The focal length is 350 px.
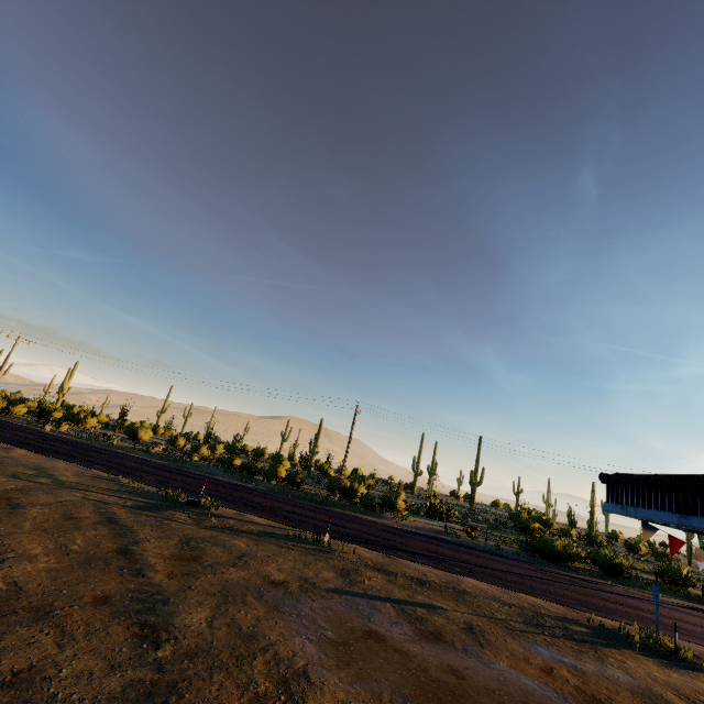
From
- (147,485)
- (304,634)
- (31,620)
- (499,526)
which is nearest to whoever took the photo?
(31,620)

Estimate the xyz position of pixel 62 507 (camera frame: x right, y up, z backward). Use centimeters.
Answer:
(-1002, -538, -1216)

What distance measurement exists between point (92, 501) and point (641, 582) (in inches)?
1290

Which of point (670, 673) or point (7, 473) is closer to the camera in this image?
point (670, 673)

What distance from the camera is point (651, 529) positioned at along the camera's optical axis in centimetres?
739

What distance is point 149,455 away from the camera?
99.1 ft

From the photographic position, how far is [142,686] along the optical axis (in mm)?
5203

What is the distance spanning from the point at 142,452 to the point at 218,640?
2937 cm

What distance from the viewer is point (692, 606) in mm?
19781

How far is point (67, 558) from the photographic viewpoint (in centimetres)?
869

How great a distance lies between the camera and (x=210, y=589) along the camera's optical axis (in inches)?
346

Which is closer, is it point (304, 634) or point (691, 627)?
point (304, 634)

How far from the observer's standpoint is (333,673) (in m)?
6.55

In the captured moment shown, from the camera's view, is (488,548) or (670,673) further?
(488,548)

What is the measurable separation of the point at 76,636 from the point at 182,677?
2025 millimetres

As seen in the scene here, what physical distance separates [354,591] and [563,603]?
950 cm

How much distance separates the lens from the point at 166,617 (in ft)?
23.2

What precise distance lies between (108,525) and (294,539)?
6.66 meters

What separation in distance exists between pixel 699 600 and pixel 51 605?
33.5 meters

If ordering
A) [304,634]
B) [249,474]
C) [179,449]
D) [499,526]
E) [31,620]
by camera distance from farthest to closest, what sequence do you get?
[179,449] → [499,526] → [249,474] → [304,634] → [31,620]

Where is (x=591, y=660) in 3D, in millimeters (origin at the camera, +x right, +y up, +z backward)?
(6558, -8457, -9648)

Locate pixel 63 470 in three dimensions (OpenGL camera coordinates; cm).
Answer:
(-1419, -581, -1730)

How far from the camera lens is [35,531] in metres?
9.76
